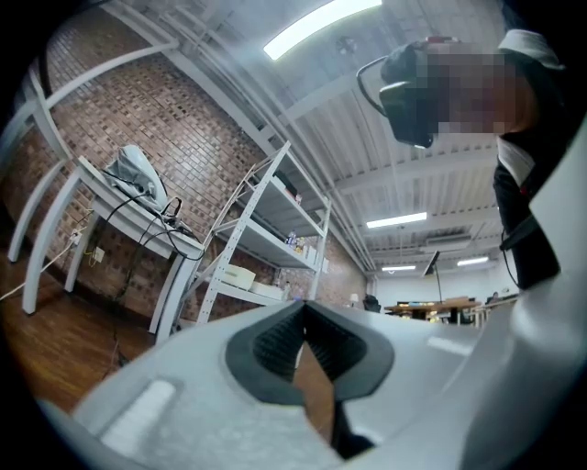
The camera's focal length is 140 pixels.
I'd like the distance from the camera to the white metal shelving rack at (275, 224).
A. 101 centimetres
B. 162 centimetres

B. 162 centimetres

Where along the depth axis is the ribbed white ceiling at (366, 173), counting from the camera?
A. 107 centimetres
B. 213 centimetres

B. 213 centimetres

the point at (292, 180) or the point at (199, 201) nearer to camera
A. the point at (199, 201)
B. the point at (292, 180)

A. the point at (199, 201)

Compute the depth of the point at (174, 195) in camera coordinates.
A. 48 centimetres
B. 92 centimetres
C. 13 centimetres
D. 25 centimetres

B. 92 centimetres

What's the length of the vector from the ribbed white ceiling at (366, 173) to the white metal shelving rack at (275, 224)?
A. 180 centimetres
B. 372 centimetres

A. 180 centimetres

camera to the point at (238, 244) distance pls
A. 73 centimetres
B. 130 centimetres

B. 130 centimetres

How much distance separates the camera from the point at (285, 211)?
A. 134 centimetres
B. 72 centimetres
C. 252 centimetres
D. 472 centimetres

A. 134 centimetres

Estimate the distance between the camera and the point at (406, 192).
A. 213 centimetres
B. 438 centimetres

A. 213 centimetres

